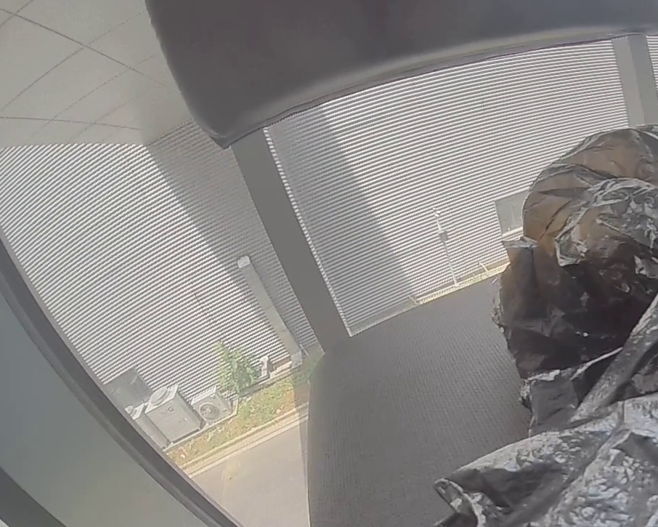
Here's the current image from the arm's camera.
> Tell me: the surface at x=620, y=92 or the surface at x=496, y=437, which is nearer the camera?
the surface at x=496, y=437
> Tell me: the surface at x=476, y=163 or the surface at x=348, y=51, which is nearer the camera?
the surface at x=348, y=51
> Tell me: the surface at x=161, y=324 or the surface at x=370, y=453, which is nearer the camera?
the surface at x=370, y=453
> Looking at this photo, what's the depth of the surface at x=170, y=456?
~0.465 m
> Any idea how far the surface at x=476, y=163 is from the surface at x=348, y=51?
~0.266 m
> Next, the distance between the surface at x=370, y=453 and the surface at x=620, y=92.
~0.392 m
